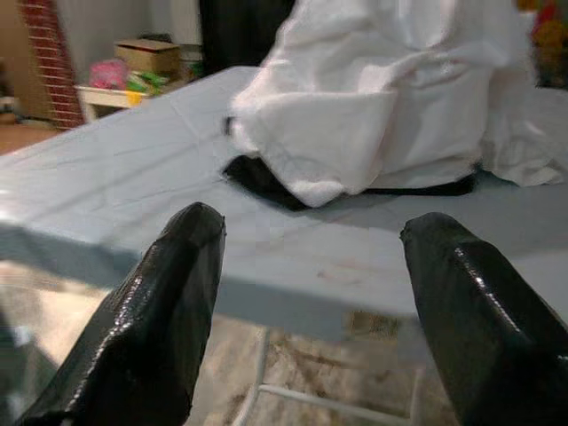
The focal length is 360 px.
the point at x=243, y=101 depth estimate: 0.30 m
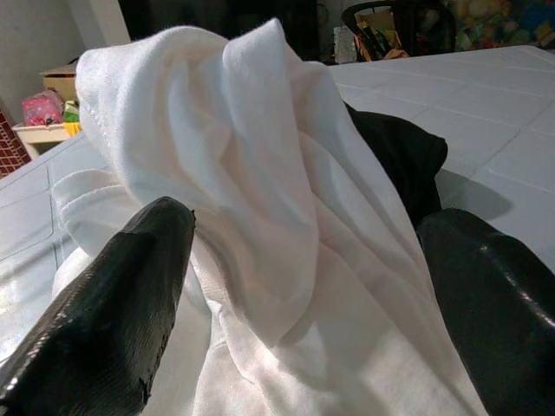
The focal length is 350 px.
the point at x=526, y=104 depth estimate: 0.42 m
